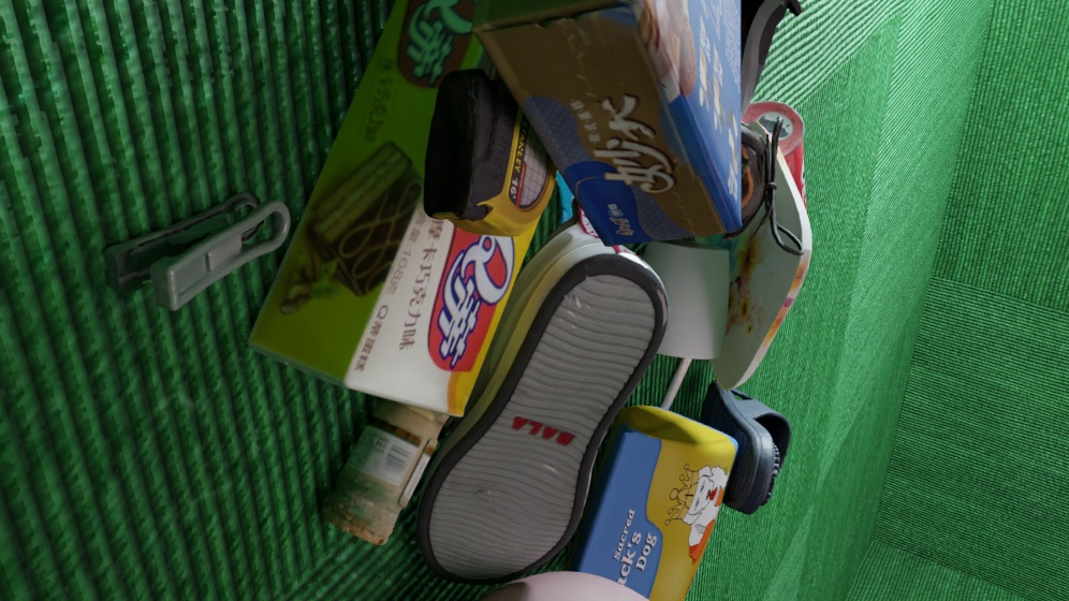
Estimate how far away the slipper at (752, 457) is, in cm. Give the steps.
Opposite edges: (762, 402), (724, 504)
Real span parallel to the image plane ≈ 10.8 cm
Apparent span = √((762 - 724)² + (504 - 402)²) = 109 px
Focal length ≈ 980 px
Depth = focal length × real span / apparent span = 980 × 10.8 / 109 = 97.1 cm
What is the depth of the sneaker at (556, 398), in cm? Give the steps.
Opposite edges: (618, 247), (464, 581)
Real span parallel to the image plane ≈ 22.9 cm
Apparent span = √((618 - 464)² + (581 - 247)²) = 368 px
Depth = focal length × real span / apparent span = 980 × 22.9 / 368 = 61.0 cm
